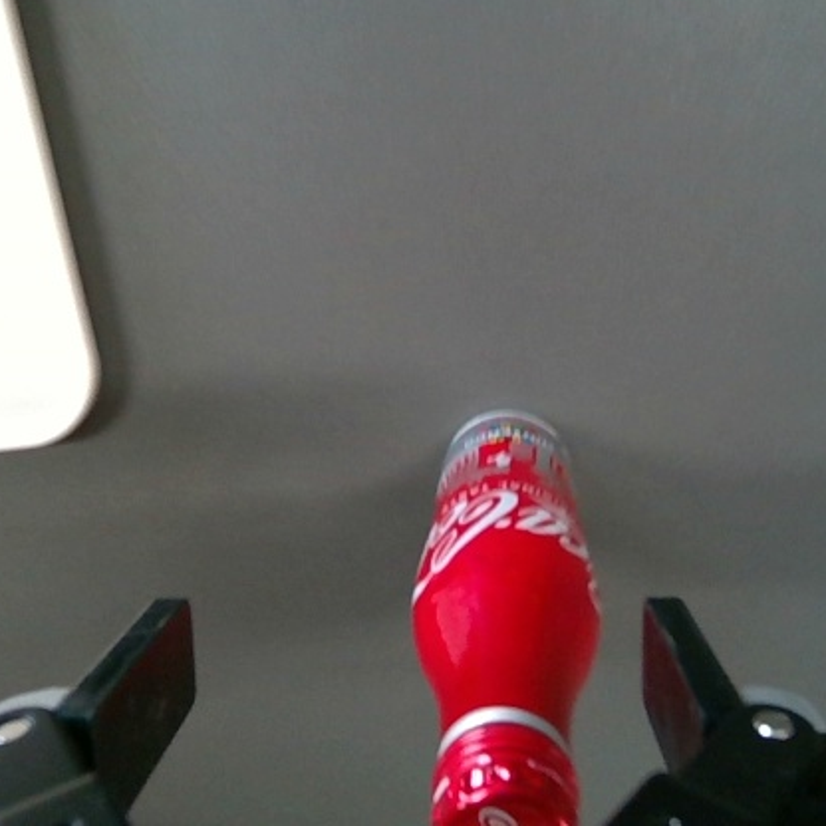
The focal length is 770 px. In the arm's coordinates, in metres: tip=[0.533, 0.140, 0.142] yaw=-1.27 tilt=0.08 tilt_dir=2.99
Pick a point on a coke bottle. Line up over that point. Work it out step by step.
Coke bottle: pixel (503, 636)
Where the gripper would land: (447, 412)
Offset right in the picture: about 0.019 m
Offset up in the picture: about -0.012 m
Picture right, in the arm's axes = (cos(yaw), sin(yaw)) = (cos(-1.27), sin(-1.27)) = (0.296, -0.955)
Picture up, in the arm's axes = (-sin(yaw), cos(yaw)) = (0.955, 0.296)
Move = offset right * picture right + offset up * picture up = 0.019 * (0.296, -0.955) + (-0.012) * (0.955, 0.296) = (-0.006, -0.022) m
New position = tip + move = (0.533, 0.140) + (-0.006, -0.022) = (0.527, 0.118) m
Length of the move = sqrt((-0.006)^2 + (-0.022)^2) = 0.023 m
Lined up to begin with (within 0.02 m)? 0.023 >= 0.02, so no
